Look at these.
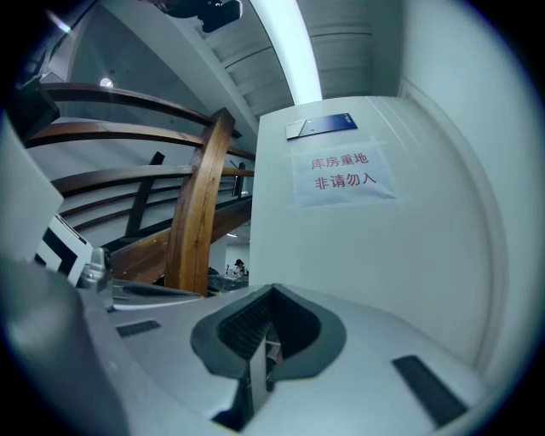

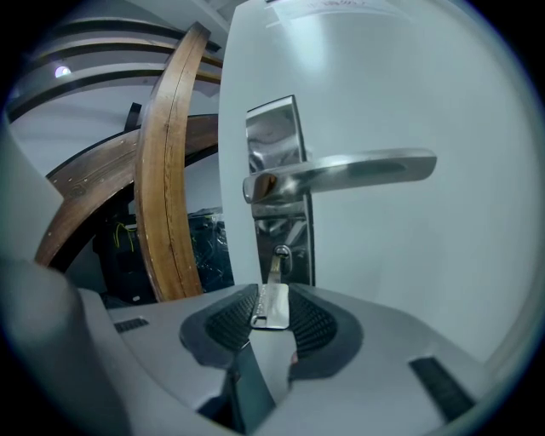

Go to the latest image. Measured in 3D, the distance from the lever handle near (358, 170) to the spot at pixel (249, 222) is 13 cm.
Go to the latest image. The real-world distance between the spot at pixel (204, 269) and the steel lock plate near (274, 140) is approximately 96 cm.
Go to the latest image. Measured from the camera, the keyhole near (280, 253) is 14 cm away.
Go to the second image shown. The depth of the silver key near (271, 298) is 10 cm.
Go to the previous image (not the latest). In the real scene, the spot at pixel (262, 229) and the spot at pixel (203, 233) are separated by 35 cm, point to point.
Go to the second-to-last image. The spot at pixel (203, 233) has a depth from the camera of 56 cm.
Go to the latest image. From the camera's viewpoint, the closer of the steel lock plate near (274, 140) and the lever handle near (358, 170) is the lever handle.
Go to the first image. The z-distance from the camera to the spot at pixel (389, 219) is 27 cm.
